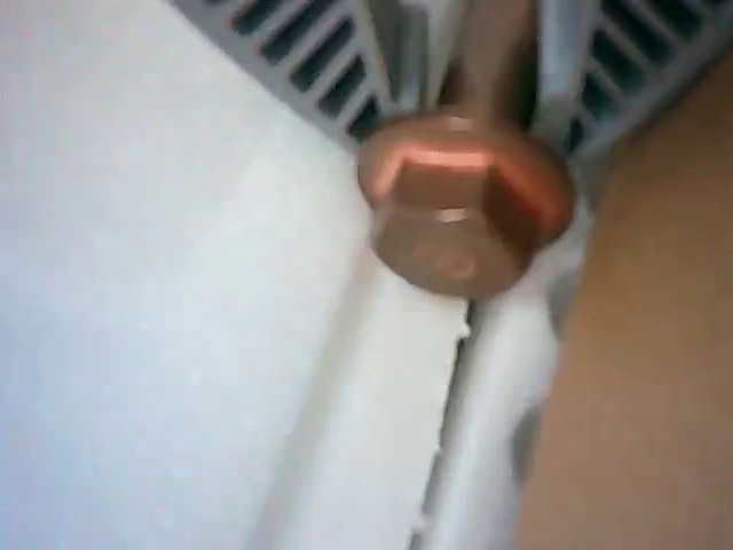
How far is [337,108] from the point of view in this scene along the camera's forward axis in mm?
78
